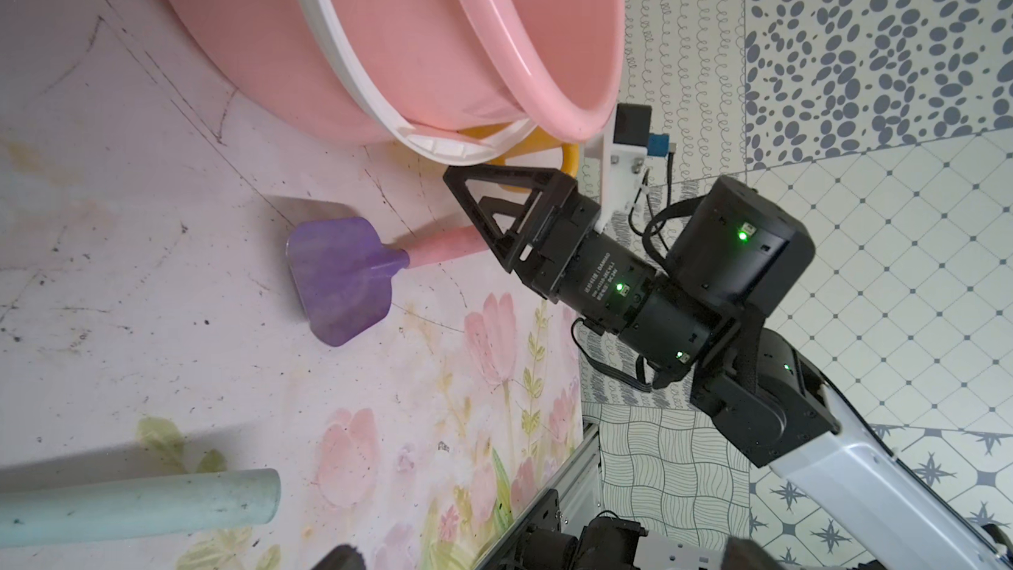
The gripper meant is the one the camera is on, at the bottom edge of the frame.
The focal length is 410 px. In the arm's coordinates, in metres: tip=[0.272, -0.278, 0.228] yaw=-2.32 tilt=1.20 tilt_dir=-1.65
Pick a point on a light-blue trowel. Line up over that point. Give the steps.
Light-blue trowel: at (126, 508)
Going straight down, the gripper lands at: (166, 489)
Error right in the picture ≈ -0.013 m
Error up in the picture ≈ -0.005 m
Picture right, in the arm's axes = (cos(yaw), sin(yaw)) = (cos(-2.32), sin(-2.32)) = (-0.681, -0.732)
Picture up, in the arm's axes = (-sin(yaw), cos(yaw)) = (0.732, -0.681)
Move = error right × picture right + error up × picture up = -0.013 × (-0.681, -0.732) + (-0.005) × (0.732, -0.681) = (0.005, 0.013) m
New position = tip + move = (0.272, -0.278) + (0.005, 0.013) = (0.277, -0.265) m
Length of the move = √(0.005² + 0.013²) = 0.014 m
Lined up to begin with (within 0.02 m)? 0.014 < 0.02, so yes
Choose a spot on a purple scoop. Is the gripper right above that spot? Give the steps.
Purple scoop: at (340, 281)
Going straight down, the gripper lands at: (166, 489)
Error right in the picture ≈ 0.086 m
Error up in the picture ≈ 0.109 m
Picture right, in the arm's axes = (cos(yaw), sin(yaw)) = (cos(-2.32), sin(-2.32)) = (-0.681, -0.732)
Picture up, in the arm's axes = (-sin(yaw), cos(yaw)) = (0.732, -0.681)
Move = error right × picture right + error up × picture up = 0.086 × (-0.681, -0.732) + 0.109 × (0.732, -0.681) = (0.021, -0.137) m
New position = tip + move = (0.272, -0.278) + (0.021, -0.137) = (0.293, -0.415) m
Length of the move = √(0.021² + (-0.137)²) = 0.139 m
Lined up (within 0.02 m)? 0.139 ≥ 0.02, so no
